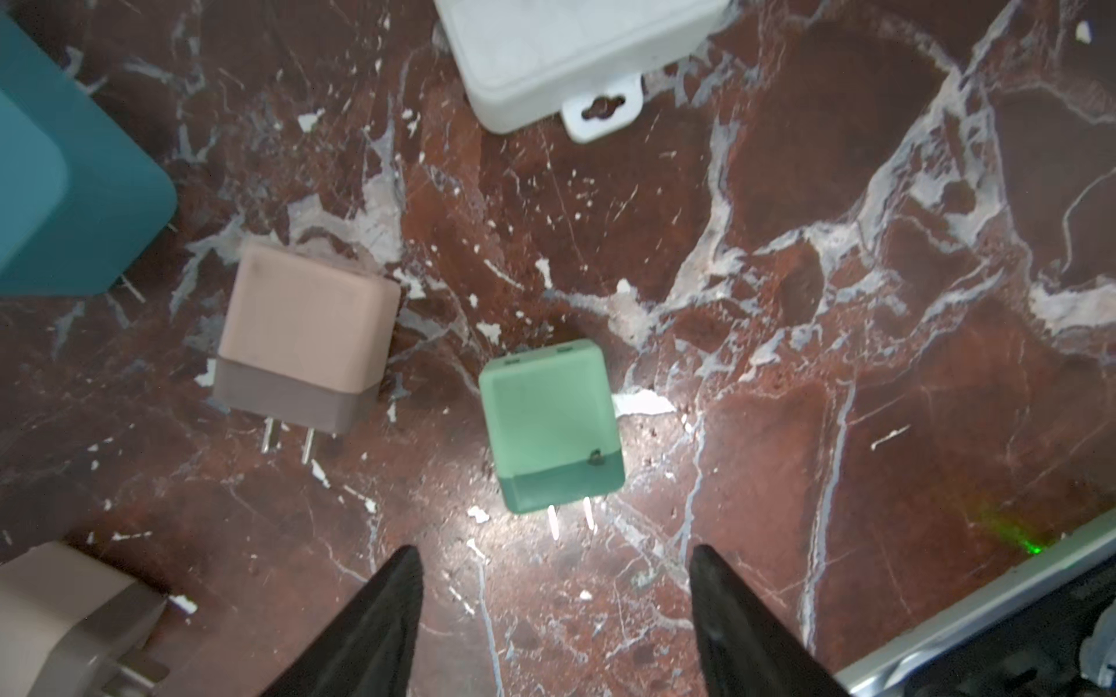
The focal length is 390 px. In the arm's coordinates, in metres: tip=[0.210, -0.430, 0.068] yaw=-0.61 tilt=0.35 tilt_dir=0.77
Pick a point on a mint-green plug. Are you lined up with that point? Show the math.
Mint-green plug: at (553, 426)
Spot straight below the gripper: (545, 502)
Gap right in the picture ≈ 0.002 m
Gap up in the picture ≈ 0.023 m
Picture right, in the arm's axes = (cos(yaw), sin(yaw)) = (cos(-0.61), sin(-0.61)) = (0.820, -0.573)
Picture up, in the arm's axes = (-sin(yaw), cos(yaw)) = (0.573, 0.820)
Move = gap right × picture right + gap up × picture up = 0.002 × (0.820, -0.573) + 0.023 × (0.573, 0.820) = (0.015, 0.018) m
Target = tip + move = (0.210, -0.430) + (0.015, 0.018) = (0.225, -0.412) m
Distance to move = √(0.015² + 0.018²) = 0.023 m
Lined up (within 0.02 m)? 0.023 ≥ 0.02, so no
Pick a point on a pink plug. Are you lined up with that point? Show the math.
Pink plug: at (306, 337)
Spot straight below the gripper: (545, 502)
Gap right in the picture ≈ -0.070 m
Gap up in the picture ≈ 0.050 m
Picture right, in the arm's axes = (cos(yaw), sin(yaw)) = (cos(-0.61), sin(-0.61)) = (0.820, -0.573)
Picture up, in the arm's axes = (-sin(yaw), cos(yaw)) = (0.573, 0.820)
Move = gap right × picture right + gap up × picture up = -0.070 × (0.820, -0.573) + 0.050 × (0.573, 0.820) = (-0.029, 0.081) m
Target = tip + move = (0.210, -0.430) + (-0.029, 0.081) = (0.181, -0.349) m
Distance to move = √((-0.029)² + 0.081²) = 0.086 m
Lined up (within 0.02 m)? 0.086 ≥ 0.02, so no
